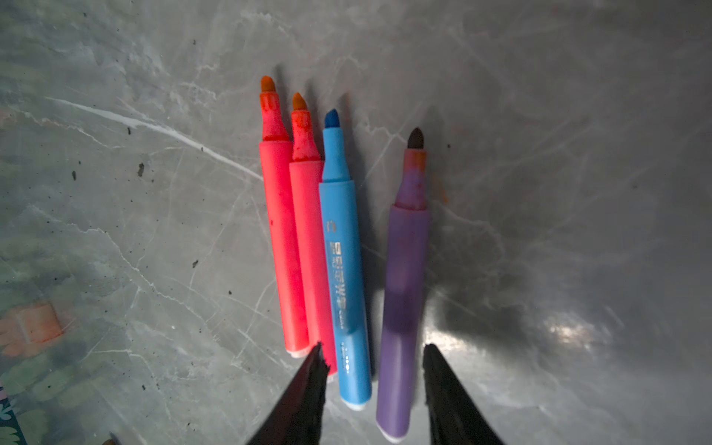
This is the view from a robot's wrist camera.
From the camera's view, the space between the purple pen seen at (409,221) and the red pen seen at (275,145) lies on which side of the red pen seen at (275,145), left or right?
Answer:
right
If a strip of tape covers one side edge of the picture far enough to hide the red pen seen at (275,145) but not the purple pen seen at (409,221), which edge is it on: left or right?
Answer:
left
